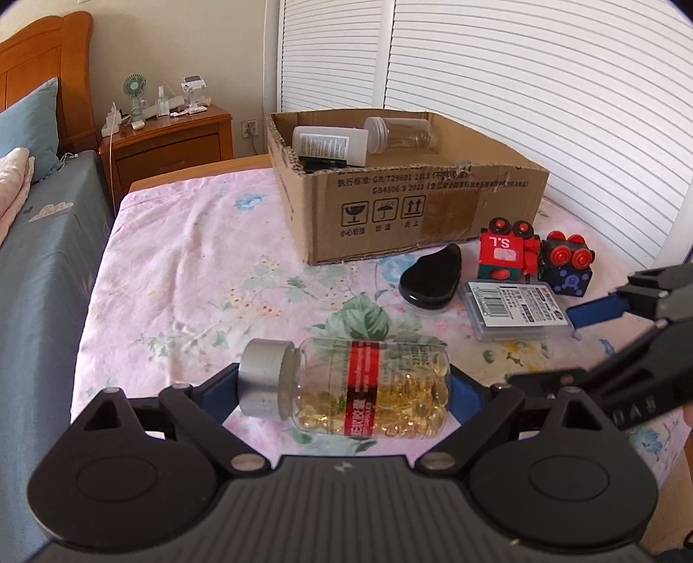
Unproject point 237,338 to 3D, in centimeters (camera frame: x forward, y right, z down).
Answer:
(19.2, -6.5, 2.9)

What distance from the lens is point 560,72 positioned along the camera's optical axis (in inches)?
14.33

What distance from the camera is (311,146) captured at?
12.83 inches

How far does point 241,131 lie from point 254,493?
1.597m

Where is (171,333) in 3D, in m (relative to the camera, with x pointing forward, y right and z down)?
(0.188, -0.112, 0.028)

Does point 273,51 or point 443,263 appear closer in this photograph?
point 443,263

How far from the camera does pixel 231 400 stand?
118 mm

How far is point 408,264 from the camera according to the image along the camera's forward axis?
0.837 ft

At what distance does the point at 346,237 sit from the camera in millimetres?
237

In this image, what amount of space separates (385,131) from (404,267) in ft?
0.774

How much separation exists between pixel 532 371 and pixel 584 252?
0.117 m

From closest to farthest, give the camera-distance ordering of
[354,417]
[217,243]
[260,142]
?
[354,417] < [217,243] < [260,142]

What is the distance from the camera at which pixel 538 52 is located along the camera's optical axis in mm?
376

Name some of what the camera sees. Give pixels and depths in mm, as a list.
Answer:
- white louvred shutters (542, 100): 424 mm
- floral bedsheet (182, 269): 236 mm

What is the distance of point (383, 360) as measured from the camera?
12.7 centimetres

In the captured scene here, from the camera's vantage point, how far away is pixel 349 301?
22.1cm

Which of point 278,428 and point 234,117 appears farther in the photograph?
point 234,117

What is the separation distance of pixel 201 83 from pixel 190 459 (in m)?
1.264
